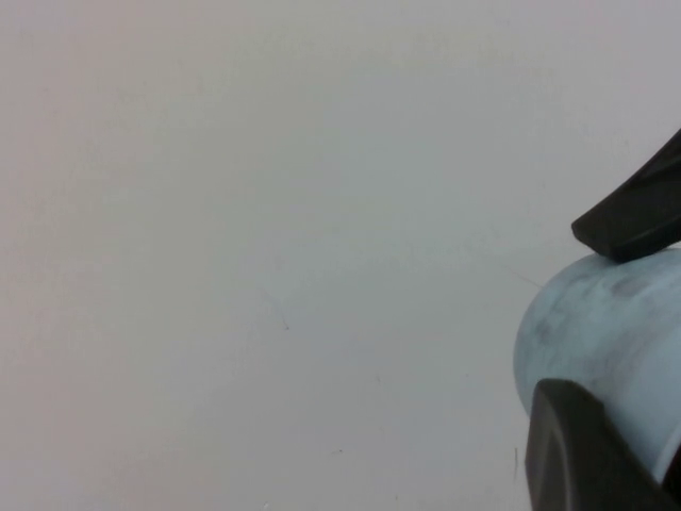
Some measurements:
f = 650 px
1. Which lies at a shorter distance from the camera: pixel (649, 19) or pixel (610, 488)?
Pixel (610, 488)
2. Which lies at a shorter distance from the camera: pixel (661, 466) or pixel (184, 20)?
Pixel (661, 466)
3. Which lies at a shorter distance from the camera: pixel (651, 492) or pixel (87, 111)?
Pixel (651, 492)
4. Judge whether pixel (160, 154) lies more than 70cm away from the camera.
No
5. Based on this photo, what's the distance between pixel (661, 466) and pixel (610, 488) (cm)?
1.1cm
